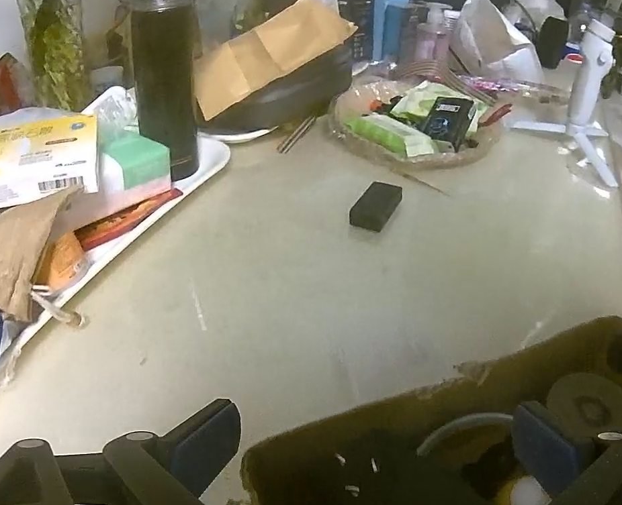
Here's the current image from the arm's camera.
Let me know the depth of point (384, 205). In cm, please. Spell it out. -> forty-seven centimetres
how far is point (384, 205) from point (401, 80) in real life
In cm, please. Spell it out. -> thirty-four centimetres
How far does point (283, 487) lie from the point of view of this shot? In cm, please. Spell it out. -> twenty-two centimetres
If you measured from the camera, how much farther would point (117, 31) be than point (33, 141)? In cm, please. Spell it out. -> fifty-eight centimetres
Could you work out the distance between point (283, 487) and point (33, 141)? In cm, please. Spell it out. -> thirty-seven centimetres
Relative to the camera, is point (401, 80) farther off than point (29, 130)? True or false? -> true
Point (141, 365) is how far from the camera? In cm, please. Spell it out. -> thirty-three centimetres
